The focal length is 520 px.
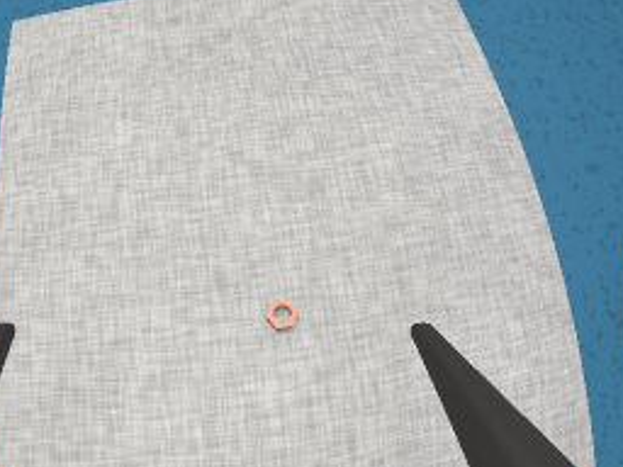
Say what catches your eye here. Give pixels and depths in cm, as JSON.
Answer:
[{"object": "nut", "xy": [288, 307], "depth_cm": 30.2}]

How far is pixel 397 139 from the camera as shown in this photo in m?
0.355

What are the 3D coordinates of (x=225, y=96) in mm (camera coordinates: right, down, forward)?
(-59, -97, 352)

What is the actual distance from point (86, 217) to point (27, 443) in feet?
0.495

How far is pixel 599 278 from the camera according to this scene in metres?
0.340

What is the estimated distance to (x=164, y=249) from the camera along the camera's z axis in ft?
1.022

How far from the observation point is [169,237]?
314 mm

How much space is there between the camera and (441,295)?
322 millimetres

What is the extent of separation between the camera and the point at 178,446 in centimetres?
27.5

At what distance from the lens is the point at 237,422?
284 mm

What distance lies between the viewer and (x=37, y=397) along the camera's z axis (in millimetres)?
271

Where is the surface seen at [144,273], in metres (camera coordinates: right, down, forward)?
(-0.101, 0.025, 0.305)
